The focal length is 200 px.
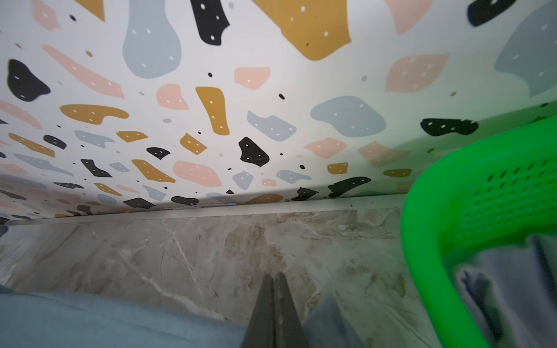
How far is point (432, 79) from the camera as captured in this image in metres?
0.127

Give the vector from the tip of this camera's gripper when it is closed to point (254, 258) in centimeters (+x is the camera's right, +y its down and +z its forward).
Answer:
(-2.2, 4.4, 13.4)

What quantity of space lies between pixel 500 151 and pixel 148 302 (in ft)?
1.173

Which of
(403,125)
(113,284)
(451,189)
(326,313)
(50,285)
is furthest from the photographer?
(50,285)

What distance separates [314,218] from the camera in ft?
0.754

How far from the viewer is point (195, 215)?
0.296 metres

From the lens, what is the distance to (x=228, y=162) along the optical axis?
0.734 feet

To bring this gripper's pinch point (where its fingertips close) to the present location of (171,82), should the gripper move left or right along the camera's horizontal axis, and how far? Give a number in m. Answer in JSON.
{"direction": "left", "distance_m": 0.077}

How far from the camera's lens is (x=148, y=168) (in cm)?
25.0

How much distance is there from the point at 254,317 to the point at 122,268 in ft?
1.043

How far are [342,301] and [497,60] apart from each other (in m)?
0.197

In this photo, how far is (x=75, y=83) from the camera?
0.513ft

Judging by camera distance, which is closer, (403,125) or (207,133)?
(403,125)

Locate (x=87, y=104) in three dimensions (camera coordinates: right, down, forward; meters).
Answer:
(-0.166, -0.057, 0.173)

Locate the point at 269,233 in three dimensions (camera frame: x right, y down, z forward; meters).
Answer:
(-0.006, 0.070, 0.238)

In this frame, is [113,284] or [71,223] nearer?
[113,284]

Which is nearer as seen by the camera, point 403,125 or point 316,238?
point 403,125

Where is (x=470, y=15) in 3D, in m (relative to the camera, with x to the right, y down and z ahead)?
(0.100, -0.075, 0.099)

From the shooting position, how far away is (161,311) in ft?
0.754

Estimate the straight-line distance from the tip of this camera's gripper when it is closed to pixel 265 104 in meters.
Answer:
0.118

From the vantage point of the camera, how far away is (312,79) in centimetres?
13.5

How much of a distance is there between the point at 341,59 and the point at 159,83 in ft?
0.433

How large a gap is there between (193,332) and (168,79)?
229mm

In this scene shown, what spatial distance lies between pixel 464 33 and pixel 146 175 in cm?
33.1

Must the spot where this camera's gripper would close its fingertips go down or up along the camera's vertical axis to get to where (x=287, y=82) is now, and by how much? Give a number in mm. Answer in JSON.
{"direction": "up", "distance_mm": 110}

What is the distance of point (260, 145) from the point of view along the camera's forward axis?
0.194 m

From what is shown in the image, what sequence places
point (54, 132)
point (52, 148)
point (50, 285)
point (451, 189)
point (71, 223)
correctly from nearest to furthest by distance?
point (451, 189)
point (54, 132)
point (52, 148)
point (50, 285)
point (71, 223)
